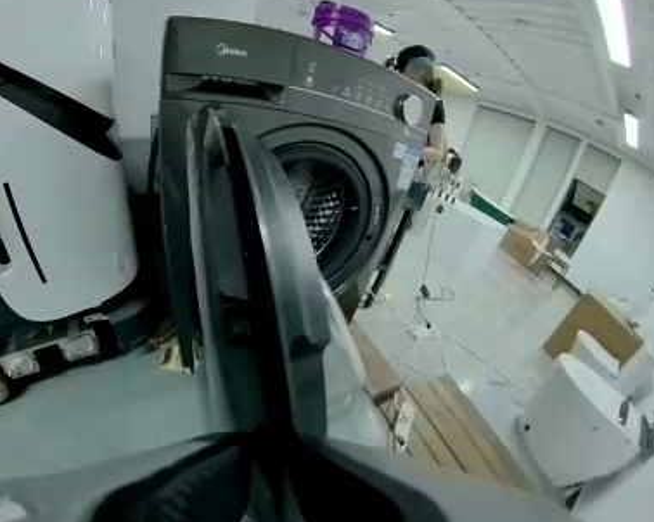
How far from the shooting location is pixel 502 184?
4.962 metres

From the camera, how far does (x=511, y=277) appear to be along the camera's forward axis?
325.0cm

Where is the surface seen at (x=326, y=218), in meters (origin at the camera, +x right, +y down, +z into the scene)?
(-0.001, -0.117, 0.736)

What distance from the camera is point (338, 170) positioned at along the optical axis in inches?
22.69

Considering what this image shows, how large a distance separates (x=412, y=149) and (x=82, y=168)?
2.417 feet

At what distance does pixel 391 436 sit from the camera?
72.5 cm

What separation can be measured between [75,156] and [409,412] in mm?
1215

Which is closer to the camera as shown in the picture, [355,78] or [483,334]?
[355,78]

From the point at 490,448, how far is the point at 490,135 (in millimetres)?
5751

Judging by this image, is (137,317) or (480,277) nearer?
(137,317)

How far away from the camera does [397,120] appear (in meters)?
0.563

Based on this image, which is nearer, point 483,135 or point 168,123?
point 168,123

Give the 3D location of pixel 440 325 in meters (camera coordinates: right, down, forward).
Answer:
(0.818, 0.436, 1.805)

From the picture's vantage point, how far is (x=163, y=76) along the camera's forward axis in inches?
12.69

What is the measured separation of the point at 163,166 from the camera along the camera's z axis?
15.13 inches

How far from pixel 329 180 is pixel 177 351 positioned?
686mm

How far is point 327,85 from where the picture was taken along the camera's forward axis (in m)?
0.449
